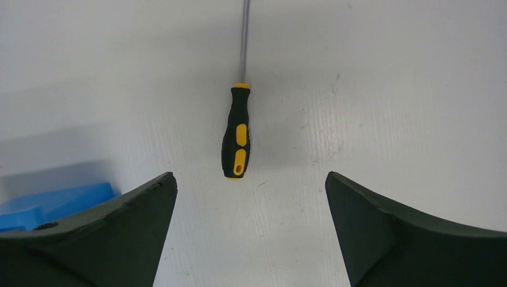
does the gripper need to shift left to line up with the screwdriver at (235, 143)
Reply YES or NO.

YES

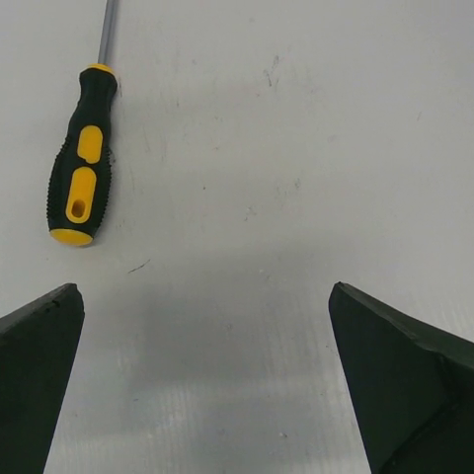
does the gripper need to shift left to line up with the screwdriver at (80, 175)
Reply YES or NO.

YES

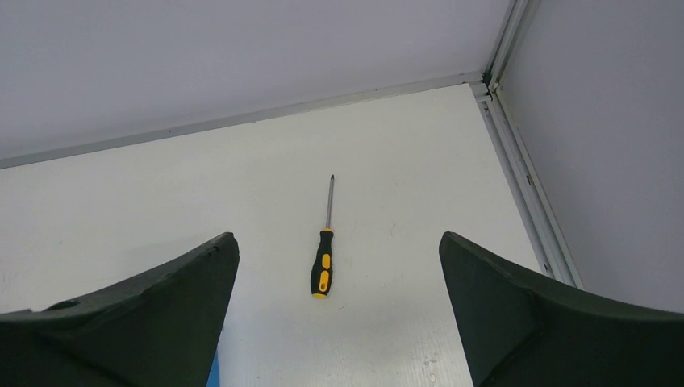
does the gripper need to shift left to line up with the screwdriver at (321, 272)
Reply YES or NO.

YES

